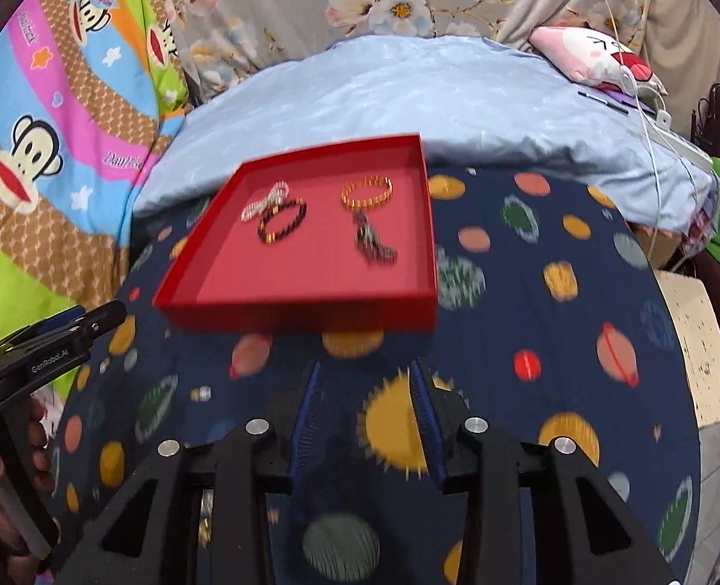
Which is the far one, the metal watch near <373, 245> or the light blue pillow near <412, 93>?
the light blue pillow
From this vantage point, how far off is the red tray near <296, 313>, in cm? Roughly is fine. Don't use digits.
twenty-one centimetres
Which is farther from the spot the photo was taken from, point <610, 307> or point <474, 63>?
point <474, 63>
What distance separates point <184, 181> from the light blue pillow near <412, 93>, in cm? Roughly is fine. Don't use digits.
forty-three centimetres
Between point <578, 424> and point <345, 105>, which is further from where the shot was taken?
point <345, 105>
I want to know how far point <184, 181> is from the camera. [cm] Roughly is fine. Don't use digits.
forty-one centimetres
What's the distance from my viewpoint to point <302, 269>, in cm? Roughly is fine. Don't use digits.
twenty-eight centimetres
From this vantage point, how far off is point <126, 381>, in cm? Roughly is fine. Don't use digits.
twenty-four centimetres
